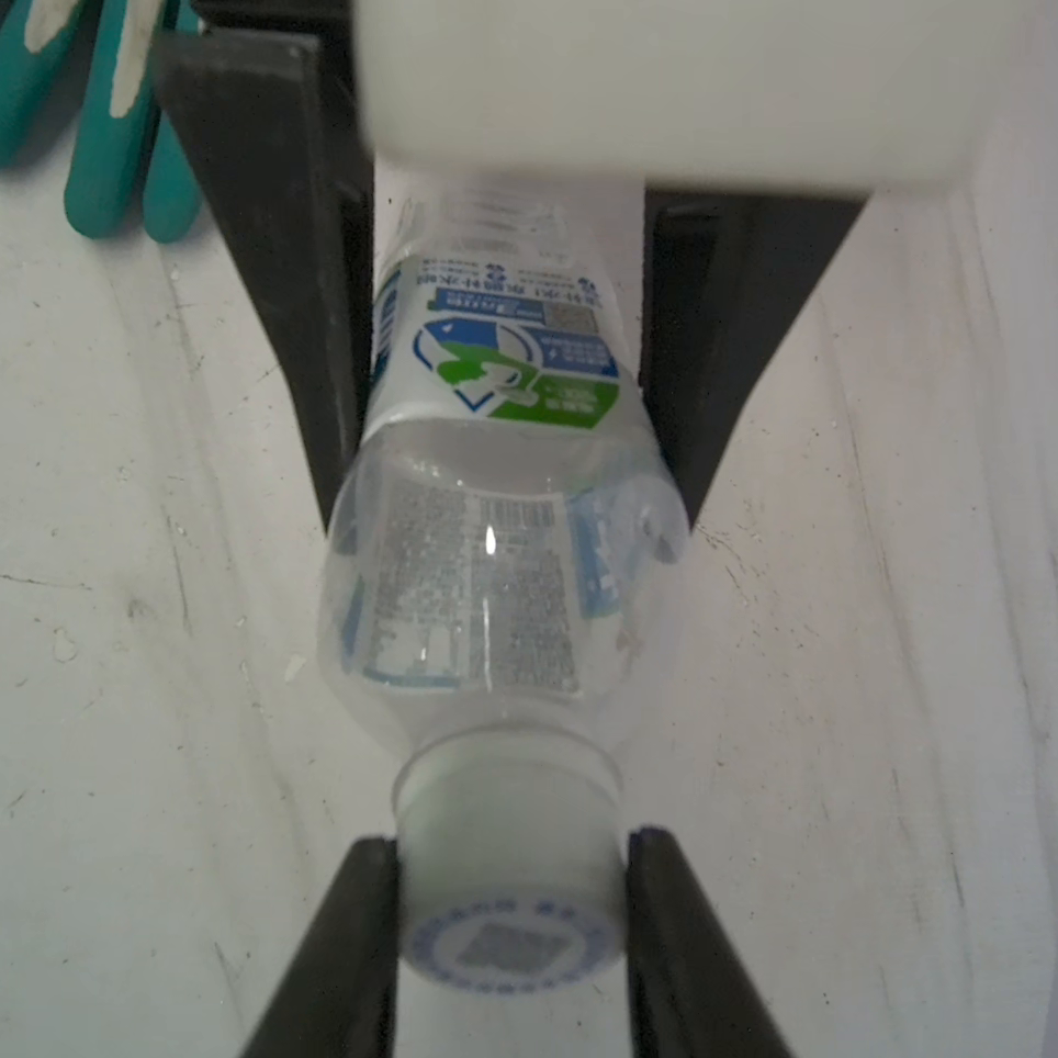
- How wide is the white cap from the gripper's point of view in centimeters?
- ~2.6 cm.
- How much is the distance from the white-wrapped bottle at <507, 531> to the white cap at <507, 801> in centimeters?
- ~3.4 cm.
